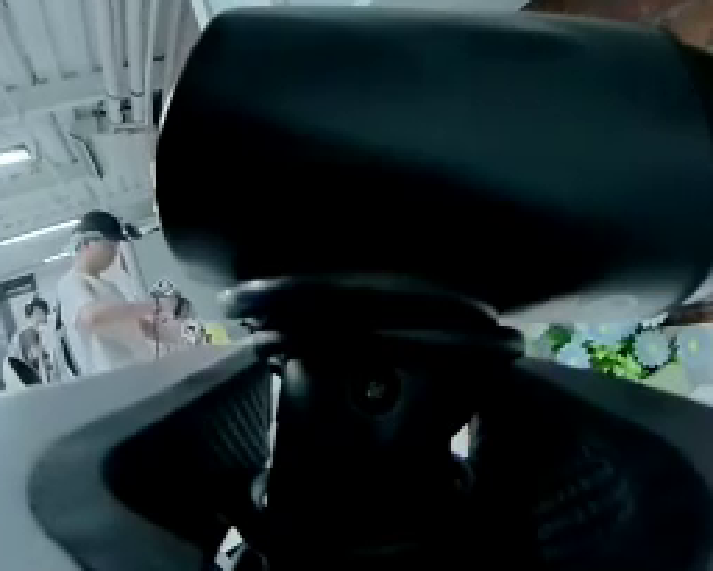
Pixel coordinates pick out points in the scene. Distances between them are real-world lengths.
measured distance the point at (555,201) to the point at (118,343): 1.73 meters.
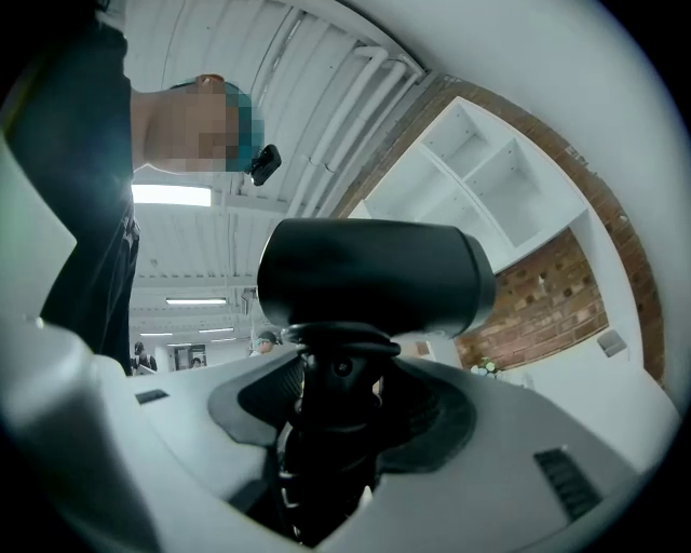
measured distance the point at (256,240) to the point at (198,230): 0.83 meters.
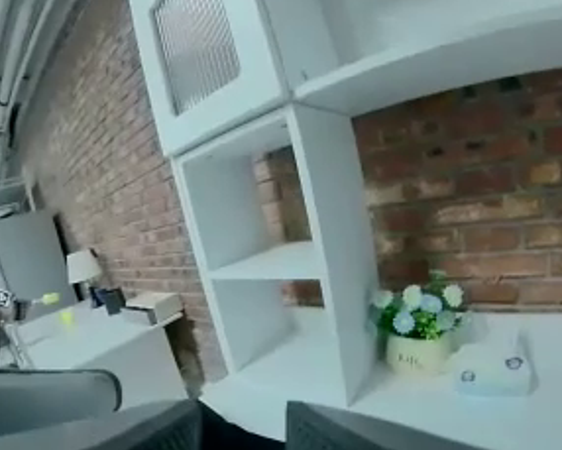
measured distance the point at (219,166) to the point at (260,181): 0.22 meters.
